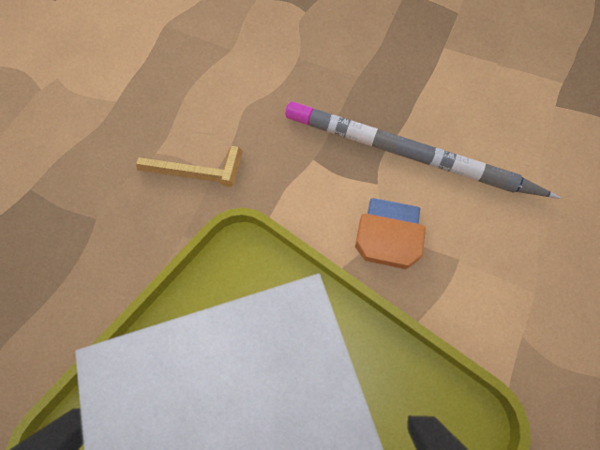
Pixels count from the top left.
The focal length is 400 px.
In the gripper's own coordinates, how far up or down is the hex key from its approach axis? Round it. Up: 0.07 metres
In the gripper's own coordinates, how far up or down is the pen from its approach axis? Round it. Up: 0.08 metres
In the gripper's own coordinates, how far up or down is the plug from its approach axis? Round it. Up: 0.04 metres
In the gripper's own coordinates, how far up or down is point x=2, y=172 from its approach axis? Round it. Up: 0.07 metres
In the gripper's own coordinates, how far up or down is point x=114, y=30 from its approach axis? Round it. Up: 0.16 metres
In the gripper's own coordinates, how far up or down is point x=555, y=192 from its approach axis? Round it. Up: 0.06 metres
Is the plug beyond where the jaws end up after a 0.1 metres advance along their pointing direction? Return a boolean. False
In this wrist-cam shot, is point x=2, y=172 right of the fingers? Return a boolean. False
